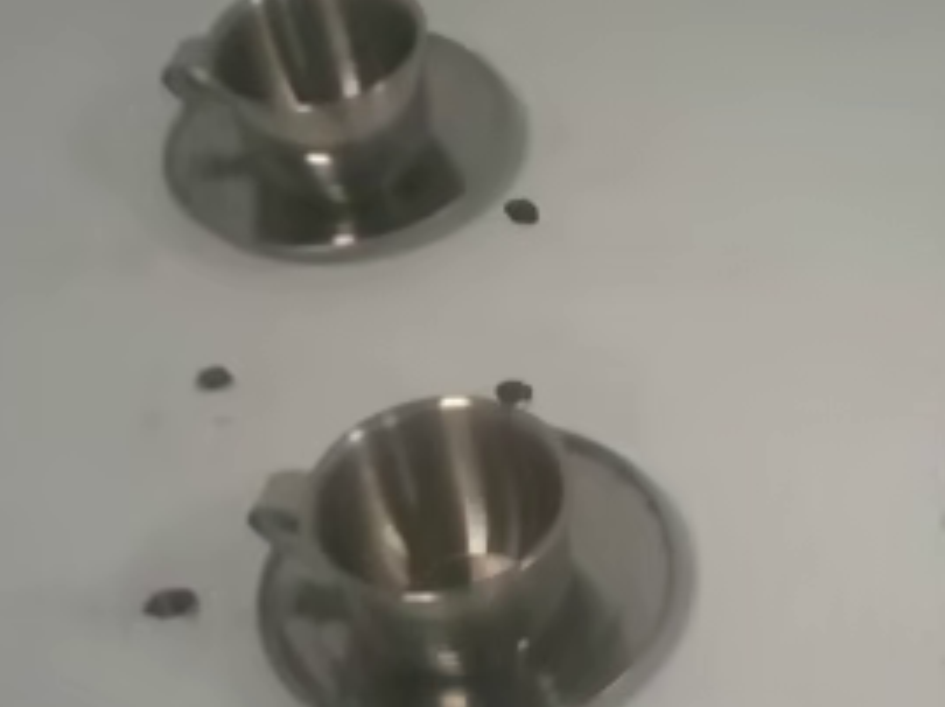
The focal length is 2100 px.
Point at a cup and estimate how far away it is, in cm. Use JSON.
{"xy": [428, 516], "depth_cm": 46.5}
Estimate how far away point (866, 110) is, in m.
0.578
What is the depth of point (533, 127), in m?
0.586
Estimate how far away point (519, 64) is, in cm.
60.5
